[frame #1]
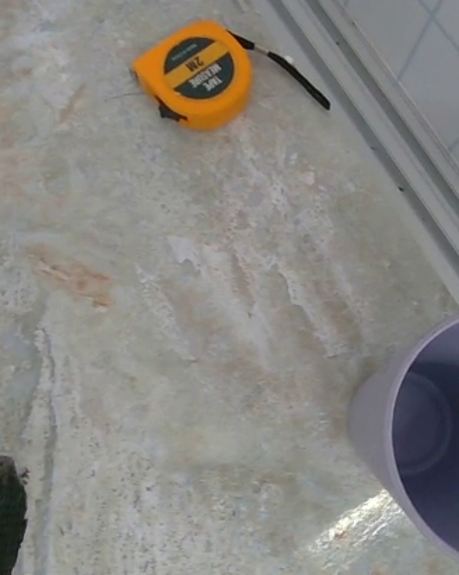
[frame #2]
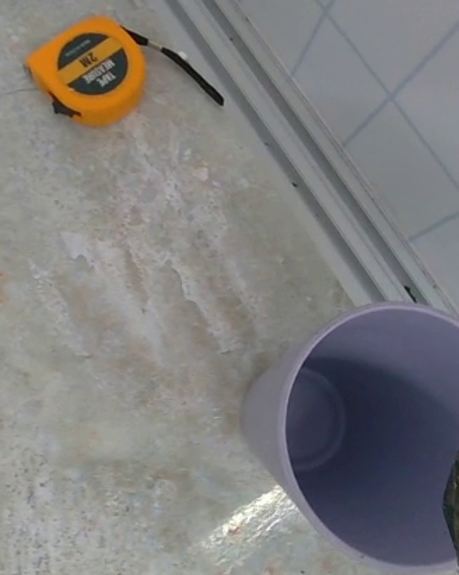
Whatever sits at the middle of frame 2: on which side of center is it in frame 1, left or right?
Right.
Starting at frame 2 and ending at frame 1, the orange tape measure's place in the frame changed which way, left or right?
Right.
